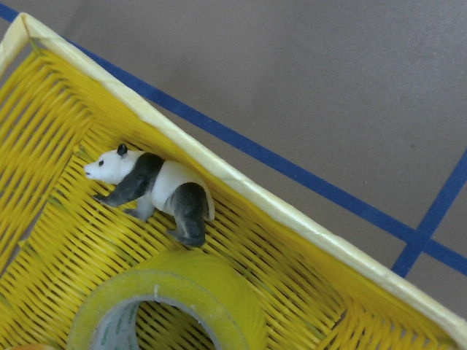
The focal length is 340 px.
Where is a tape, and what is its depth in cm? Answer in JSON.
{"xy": [193, 282], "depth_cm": 18.1}
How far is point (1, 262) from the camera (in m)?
0.248
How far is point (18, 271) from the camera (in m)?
0.253
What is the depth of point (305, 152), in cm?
23.0
